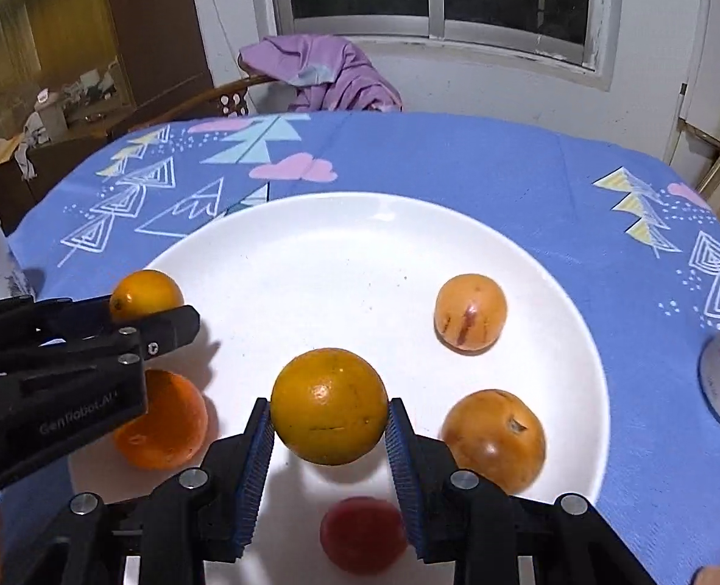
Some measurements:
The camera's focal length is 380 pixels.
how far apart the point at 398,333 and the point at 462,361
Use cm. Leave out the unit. 3.8
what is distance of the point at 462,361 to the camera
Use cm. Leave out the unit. 18.7
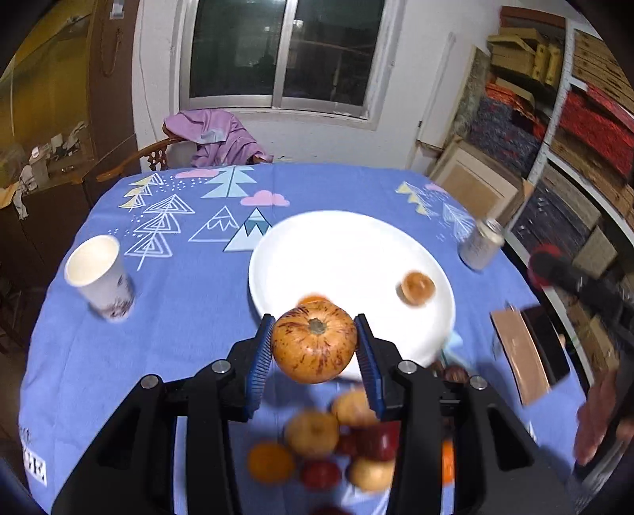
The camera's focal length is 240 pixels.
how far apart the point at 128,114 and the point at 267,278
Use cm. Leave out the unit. 129.9
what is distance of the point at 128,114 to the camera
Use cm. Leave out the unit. 80.8
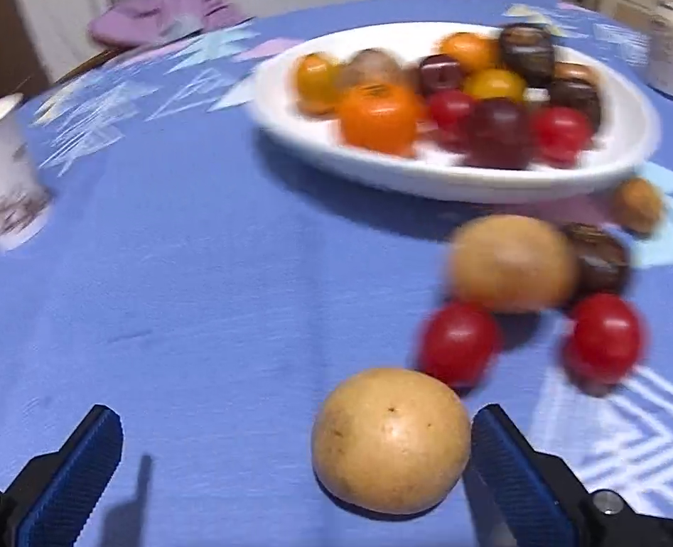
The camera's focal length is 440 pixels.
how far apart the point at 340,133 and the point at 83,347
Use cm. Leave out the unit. 15.4
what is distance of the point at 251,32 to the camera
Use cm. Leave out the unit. 46.3
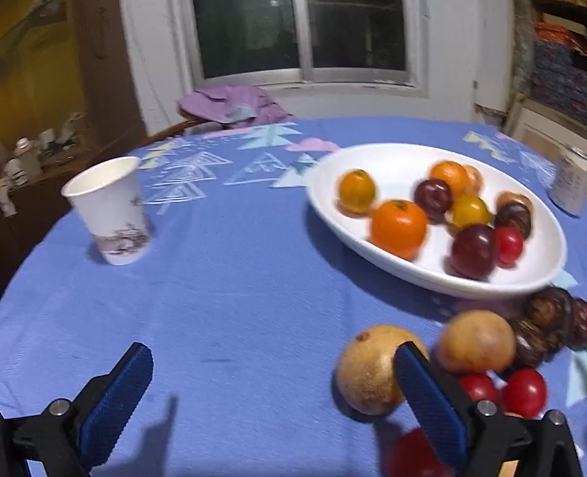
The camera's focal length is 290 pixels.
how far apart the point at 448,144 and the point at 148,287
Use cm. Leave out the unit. 50.3
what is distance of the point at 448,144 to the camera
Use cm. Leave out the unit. 45.1
